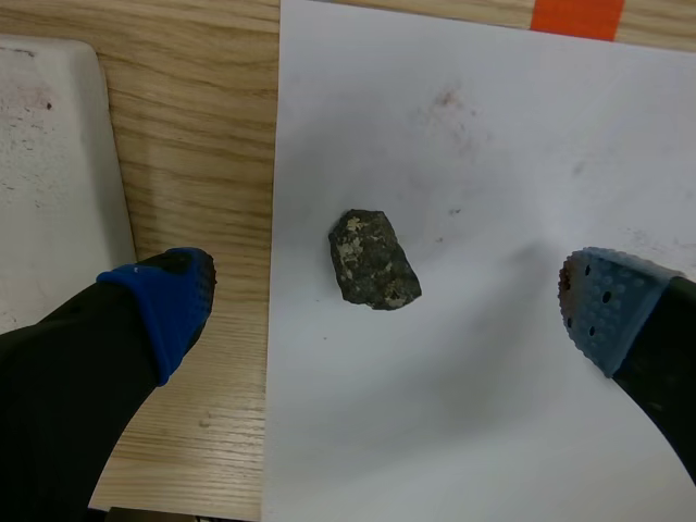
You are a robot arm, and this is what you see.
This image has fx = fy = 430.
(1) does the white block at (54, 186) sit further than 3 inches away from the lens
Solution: yep
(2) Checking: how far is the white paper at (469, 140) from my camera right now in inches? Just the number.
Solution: 4.4
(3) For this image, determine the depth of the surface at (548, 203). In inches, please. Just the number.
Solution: 4.6
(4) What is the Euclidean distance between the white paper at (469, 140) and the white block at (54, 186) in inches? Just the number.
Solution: 4.2
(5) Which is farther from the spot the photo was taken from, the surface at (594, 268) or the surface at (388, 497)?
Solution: surface at (388, 497)
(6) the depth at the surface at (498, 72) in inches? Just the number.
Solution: 4.0
